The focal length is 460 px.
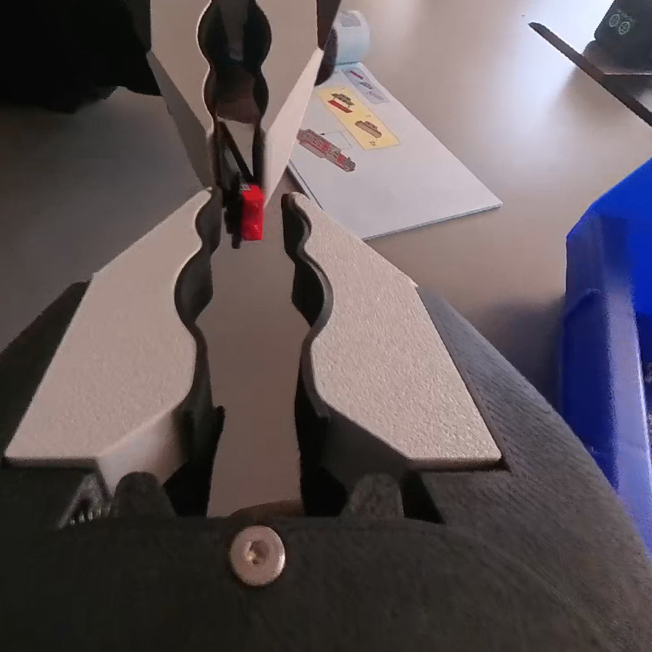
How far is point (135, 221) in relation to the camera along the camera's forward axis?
25.2cm

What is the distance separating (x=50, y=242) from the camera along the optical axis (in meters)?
0.232

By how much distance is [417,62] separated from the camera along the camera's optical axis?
419 mm

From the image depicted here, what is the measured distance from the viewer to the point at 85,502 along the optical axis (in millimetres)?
62

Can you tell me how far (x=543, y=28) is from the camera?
0.516 meters

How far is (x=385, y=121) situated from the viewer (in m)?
0.352

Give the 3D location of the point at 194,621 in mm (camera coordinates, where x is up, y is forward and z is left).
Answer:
(-28, 51, 14)

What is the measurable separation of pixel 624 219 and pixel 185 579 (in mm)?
270

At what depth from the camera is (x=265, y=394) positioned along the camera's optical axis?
21.6cm

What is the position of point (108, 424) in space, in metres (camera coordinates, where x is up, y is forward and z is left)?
(-0.014, 0.067, 0.032)

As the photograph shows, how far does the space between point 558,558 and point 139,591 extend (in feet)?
0.159

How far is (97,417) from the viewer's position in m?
0.068

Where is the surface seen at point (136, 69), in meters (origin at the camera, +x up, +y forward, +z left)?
(0.165, 0.257, 0.122)

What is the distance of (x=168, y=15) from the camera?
0.495 feet

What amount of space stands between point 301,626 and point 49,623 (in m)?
0.025
